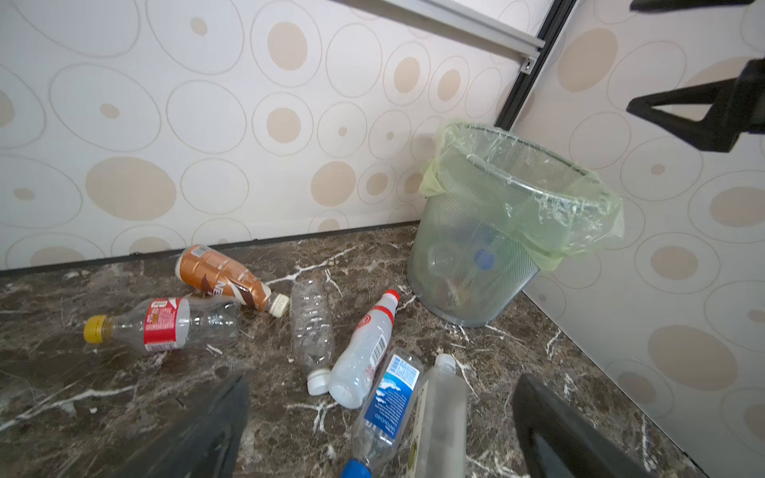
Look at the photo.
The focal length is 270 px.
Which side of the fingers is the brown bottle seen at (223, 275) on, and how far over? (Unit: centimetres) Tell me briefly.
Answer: Best guess: 22.6 cm left.
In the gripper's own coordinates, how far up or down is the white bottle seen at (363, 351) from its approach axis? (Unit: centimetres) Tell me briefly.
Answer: Move the gripper 19.8 cm down.
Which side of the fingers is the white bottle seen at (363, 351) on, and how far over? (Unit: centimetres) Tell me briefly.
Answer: Best guess: 1.8 cm left.
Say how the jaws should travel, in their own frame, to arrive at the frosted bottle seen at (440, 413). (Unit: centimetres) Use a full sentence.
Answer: Move the gripper 7.8 cm right, 24.0 cm down and 14.2 cm forward.
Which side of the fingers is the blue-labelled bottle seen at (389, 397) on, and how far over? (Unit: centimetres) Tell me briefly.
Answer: Best guess: 1.4 cm right.
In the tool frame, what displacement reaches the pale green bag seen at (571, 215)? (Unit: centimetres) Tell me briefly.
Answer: You'd move 23.5 cm right, 3.4 cm down and 23.7 cm forward.
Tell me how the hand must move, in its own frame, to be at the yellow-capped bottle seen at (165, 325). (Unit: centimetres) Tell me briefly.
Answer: Move 25.4 cm left, 14.3 cm down and 18.6 cm forward.
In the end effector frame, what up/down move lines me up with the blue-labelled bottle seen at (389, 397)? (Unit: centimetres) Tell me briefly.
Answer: Roughly 21.8 cm down.
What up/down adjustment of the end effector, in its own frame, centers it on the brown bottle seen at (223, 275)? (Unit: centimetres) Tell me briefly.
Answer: It's 13.4 cm down in the gripper's frame.
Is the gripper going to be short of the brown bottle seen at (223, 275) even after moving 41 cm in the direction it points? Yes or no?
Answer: No.
